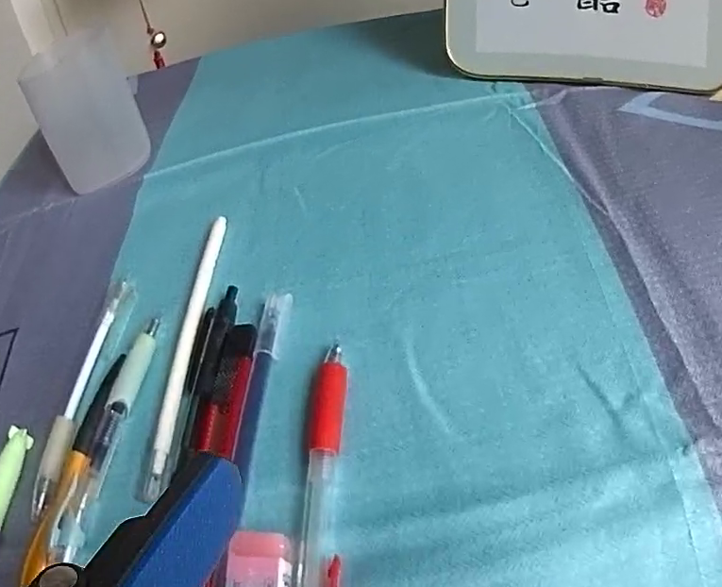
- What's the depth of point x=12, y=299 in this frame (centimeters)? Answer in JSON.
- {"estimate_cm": 31.3}
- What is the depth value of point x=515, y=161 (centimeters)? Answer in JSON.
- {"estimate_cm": 29.2}
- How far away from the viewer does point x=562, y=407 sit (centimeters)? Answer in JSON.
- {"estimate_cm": 19.6}
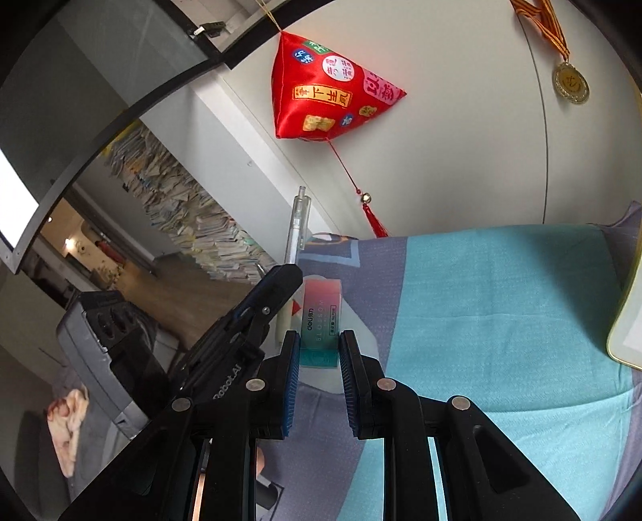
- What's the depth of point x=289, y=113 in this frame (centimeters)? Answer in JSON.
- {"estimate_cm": 24.1}
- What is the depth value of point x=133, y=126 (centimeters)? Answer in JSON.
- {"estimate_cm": 73.2}
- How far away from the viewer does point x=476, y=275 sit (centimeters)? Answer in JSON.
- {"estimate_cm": 20.6}
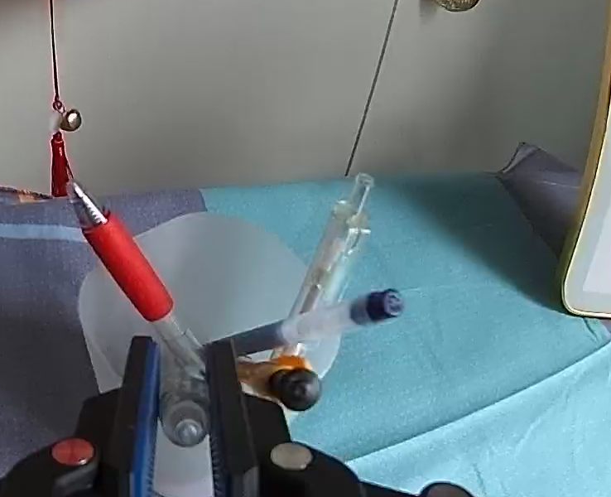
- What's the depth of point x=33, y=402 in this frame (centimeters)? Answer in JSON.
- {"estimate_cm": 19.4}
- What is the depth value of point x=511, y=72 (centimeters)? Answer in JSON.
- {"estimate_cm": 61.6}
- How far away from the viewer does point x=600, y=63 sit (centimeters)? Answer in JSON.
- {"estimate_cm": 66.1}
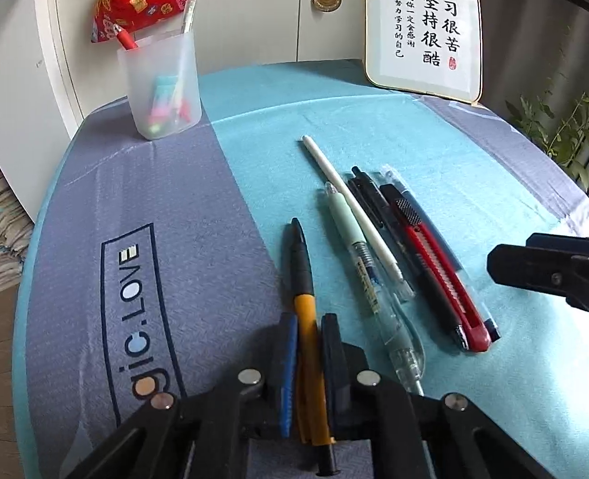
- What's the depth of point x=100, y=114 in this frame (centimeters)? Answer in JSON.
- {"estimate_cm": 29.8}
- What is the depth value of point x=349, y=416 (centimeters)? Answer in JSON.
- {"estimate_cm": 6.5}
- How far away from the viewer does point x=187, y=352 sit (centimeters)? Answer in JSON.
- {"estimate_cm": 11.6}
